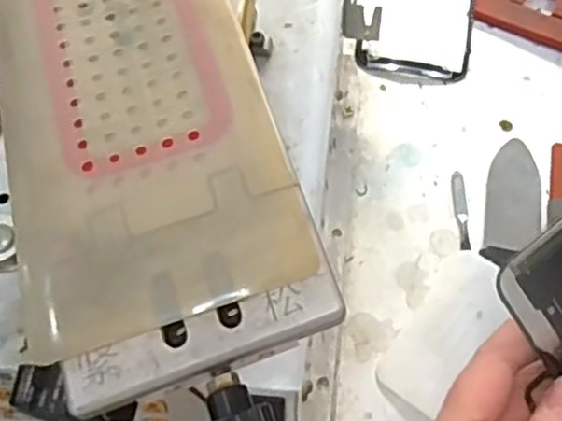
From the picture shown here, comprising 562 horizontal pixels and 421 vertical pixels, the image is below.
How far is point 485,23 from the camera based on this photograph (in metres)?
0.410

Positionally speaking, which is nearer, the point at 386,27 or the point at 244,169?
the point at 244,169

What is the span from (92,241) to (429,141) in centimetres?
22.7

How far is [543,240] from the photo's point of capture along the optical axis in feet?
0.865

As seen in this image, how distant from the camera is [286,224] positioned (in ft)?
0.665

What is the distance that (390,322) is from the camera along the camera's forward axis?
34.1cm

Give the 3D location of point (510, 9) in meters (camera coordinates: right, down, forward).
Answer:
(0.140, -0.123, 0.405)

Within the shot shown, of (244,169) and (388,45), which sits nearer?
(244,169)

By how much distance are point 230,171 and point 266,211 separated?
17mm

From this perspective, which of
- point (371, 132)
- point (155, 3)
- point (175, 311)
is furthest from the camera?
point (371, 132)

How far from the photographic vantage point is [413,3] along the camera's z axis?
1.388 ft

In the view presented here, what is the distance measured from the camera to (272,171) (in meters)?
0.209

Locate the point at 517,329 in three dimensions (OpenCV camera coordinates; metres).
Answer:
(0.091, 0.046, 0.263)

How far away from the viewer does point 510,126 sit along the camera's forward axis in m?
0.381

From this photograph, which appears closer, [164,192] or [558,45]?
[164,192]

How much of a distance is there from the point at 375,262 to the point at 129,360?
0.607 feet

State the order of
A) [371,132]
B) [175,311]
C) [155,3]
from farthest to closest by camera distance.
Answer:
[371,132], [155,3], [175,311]

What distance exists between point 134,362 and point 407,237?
0.651 ft

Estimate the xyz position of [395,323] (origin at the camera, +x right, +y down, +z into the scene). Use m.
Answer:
(0.056, 0.055, 0.341)

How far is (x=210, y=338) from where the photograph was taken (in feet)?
0.631

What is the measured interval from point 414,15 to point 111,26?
0.237 metres

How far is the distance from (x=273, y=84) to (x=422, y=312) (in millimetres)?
133

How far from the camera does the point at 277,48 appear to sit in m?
0.313
